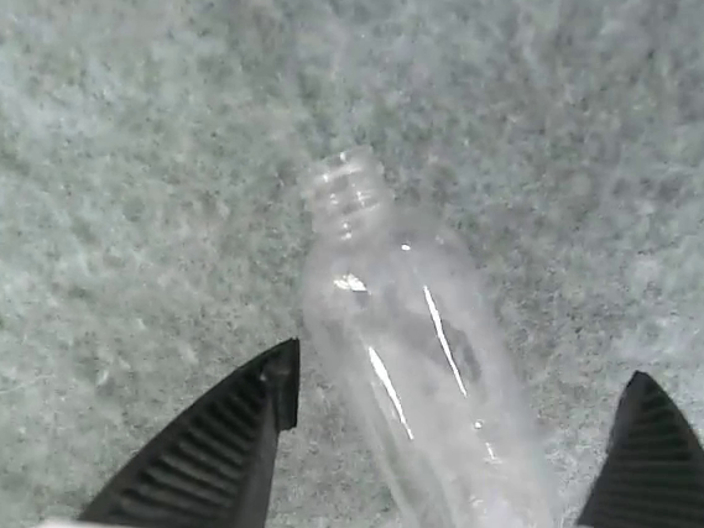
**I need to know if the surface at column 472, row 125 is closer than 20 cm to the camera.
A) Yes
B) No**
A)

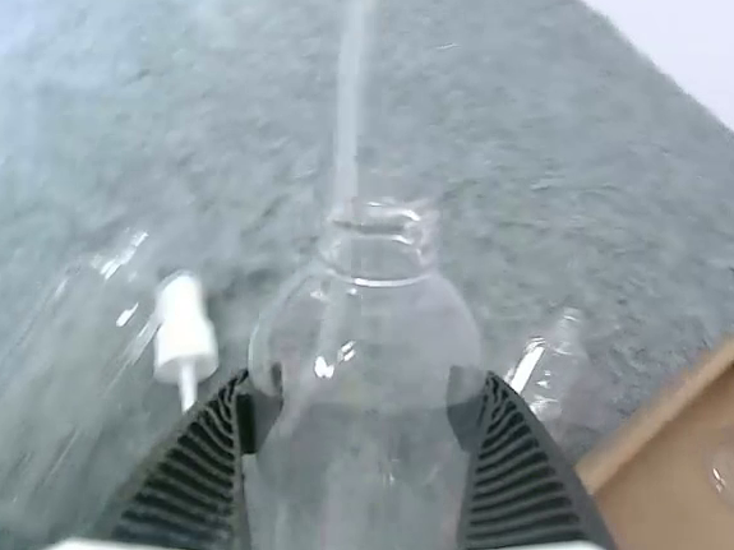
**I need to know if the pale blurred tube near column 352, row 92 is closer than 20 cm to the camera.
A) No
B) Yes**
A)

